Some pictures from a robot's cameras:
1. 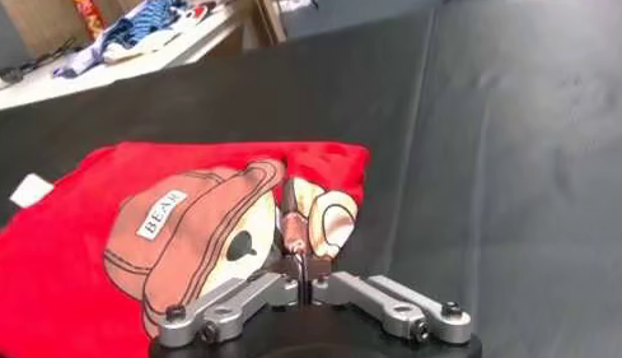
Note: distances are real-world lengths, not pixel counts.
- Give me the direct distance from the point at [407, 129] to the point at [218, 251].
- approximately 173 millimetres
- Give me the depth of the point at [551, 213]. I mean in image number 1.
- approximately 224 millimetres
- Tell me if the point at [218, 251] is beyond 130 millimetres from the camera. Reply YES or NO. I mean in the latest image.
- YES
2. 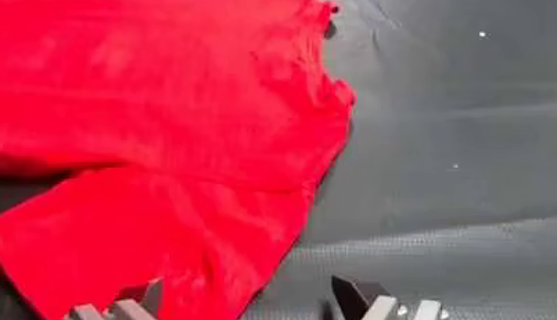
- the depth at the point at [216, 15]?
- approximately 505 millimetres
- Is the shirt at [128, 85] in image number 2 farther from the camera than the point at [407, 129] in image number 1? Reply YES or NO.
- YES
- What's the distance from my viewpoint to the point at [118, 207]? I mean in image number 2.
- approximately 273 millimetres
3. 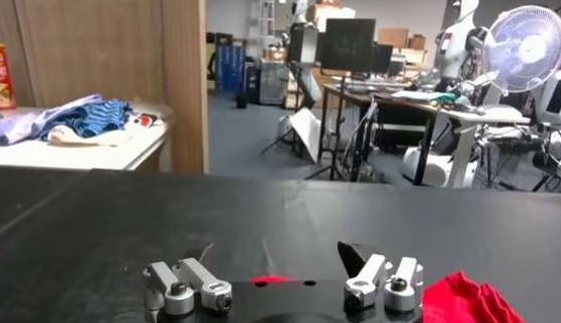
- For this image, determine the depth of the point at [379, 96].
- approximately 2229 millimetres
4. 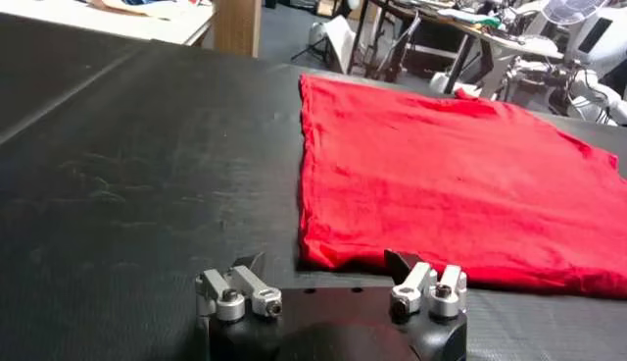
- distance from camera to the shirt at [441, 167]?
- approximately 398 millimetres
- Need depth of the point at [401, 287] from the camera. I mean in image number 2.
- approximately 254 millimetres
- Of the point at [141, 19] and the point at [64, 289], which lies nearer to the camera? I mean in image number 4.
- the point at [64, 289]
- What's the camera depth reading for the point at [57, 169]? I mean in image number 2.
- approximately 308 millimetres
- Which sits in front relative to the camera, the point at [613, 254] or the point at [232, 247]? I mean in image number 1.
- the point at [613, 254]
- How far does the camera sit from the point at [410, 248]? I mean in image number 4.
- approximately 273 millimetres
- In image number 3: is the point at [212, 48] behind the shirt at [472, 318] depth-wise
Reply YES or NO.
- YES
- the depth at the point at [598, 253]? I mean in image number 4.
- approximately 318 millimetres
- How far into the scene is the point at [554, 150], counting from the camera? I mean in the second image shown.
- approximately 360 millimetres
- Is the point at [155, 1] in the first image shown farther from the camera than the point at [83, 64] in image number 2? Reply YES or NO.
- YES
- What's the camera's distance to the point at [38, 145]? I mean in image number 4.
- approximately 285 millimetres
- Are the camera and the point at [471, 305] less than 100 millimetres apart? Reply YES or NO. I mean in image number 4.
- NO
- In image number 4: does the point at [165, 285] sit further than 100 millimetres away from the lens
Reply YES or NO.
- YES
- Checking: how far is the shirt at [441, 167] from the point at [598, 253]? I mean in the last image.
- approximately 173 millimetres
